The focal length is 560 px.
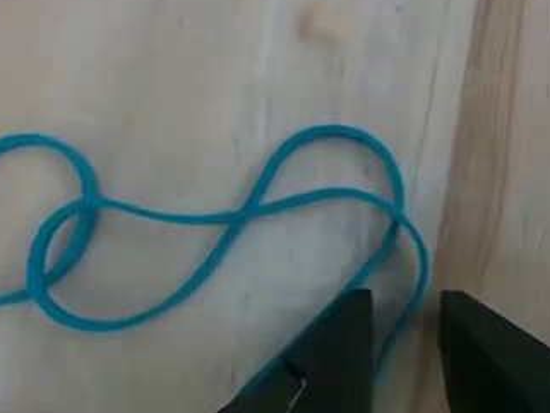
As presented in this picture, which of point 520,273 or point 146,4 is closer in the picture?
point 520,273

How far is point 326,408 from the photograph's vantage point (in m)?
0.063

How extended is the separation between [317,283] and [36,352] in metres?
0.058

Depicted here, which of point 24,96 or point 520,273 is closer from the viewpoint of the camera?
point 520,273

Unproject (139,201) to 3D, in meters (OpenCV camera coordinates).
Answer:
(-0.027, -0.001, 0.121)

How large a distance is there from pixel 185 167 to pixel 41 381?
5.2 cm

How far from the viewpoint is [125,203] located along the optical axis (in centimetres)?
11.7

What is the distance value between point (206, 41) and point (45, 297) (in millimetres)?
62

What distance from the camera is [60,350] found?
4.69 inches

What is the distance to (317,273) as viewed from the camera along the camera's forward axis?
0.365 feet

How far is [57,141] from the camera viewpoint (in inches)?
4.90

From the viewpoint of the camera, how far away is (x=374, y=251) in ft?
0.360

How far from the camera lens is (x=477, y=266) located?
105mm

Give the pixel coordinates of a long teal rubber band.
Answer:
(163, 245)

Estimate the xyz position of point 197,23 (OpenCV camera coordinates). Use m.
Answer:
(-0.016, -0.039, 0.124)

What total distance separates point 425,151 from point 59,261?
7.8 centimetres

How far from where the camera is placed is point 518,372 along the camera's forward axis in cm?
6.7
